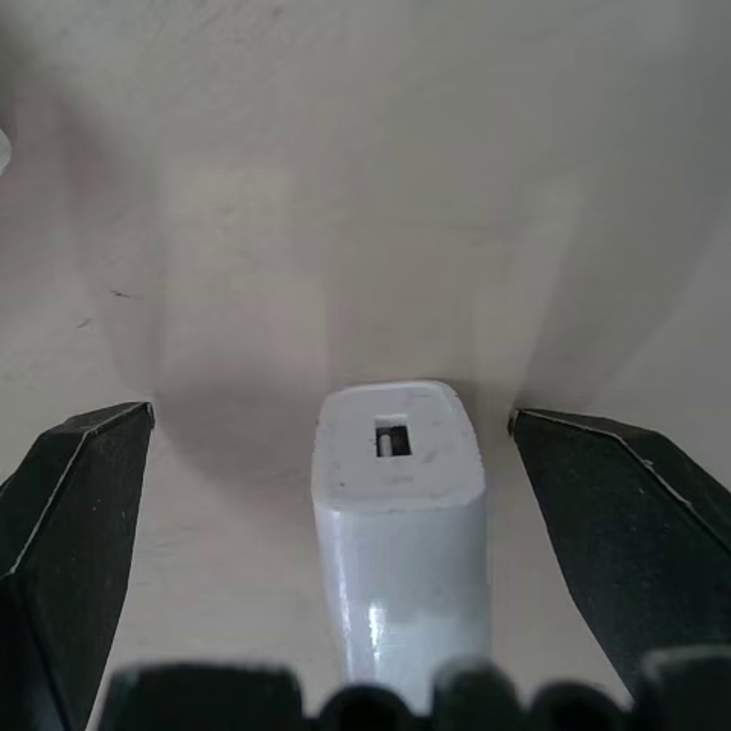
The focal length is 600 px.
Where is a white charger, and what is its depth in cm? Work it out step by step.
Pixel: (399, 504)
Opposite edges: (320, 550), (486, 541)
Span in the image = sqrt((486 - 320)^2 + (550 - 541)^2) = 166 px
Actual span: about 2.3 cm
Depth = focal length * actual span / span in the image = 600 * 2.3 / 166 = 8.3 cm
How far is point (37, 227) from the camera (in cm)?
9.5
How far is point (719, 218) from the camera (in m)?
0.089
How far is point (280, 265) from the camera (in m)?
0.097
